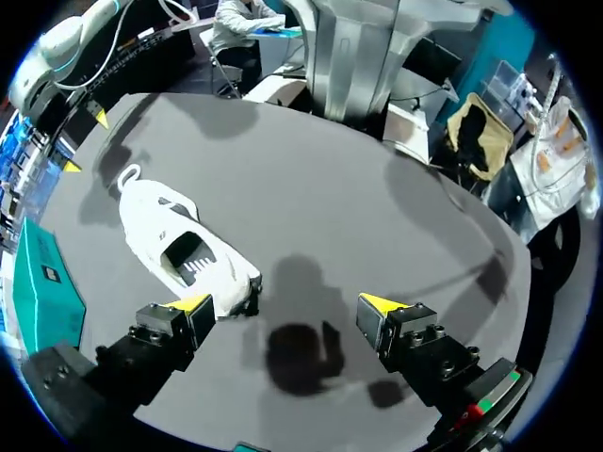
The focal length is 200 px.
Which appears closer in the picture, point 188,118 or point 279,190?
point 279,190

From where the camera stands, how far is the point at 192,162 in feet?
1.099

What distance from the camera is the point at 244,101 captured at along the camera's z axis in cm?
40.5

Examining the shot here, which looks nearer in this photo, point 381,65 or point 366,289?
point 366,289

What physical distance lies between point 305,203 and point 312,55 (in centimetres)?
60.5

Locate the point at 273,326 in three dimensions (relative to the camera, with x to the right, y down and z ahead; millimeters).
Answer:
(-28, 133, 239)

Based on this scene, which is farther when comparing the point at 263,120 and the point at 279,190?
the point at 263,120

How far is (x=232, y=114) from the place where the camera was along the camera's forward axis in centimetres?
38.6

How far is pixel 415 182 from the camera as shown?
0.330 metres

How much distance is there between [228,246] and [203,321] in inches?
7.62

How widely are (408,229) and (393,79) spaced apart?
1.851ft

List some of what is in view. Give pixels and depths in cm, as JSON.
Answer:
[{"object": "shoe", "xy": [179, 249], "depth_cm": 22.9}]

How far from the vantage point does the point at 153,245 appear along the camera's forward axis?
0.176 meters

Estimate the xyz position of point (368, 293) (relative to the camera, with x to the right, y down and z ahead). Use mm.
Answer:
(104, 96, 257)

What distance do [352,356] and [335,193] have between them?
249mm

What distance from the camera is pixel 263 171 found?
327mm

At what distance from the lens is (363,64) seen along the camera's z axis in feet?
1.436

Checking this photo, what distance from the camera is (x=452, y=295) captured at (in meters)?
0.251
